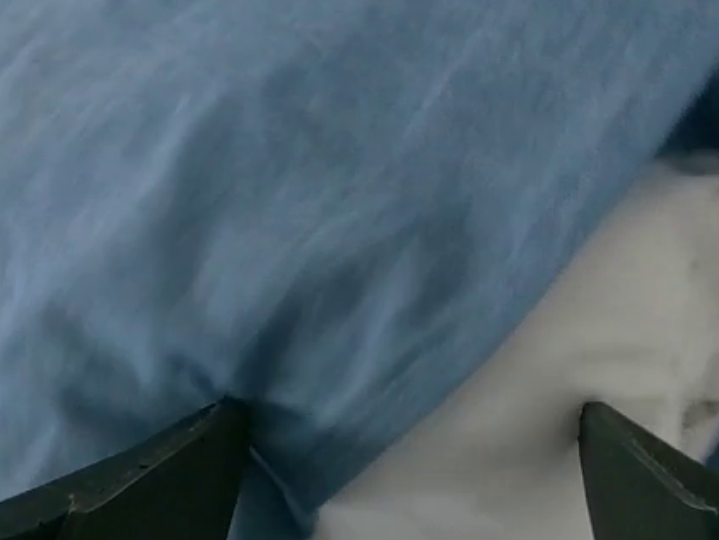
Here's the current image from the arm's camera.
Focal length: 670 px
In gripper-forward terms, how far away is the plump white fabric pillow seen at (670, 308) from the tips? I need it in meters. Answer: 0.017 metres
From the jaws, how far left or right is the plump white fabric pillow seen at (670, 308)? I need it in meters. Answer: 0.057 metres right
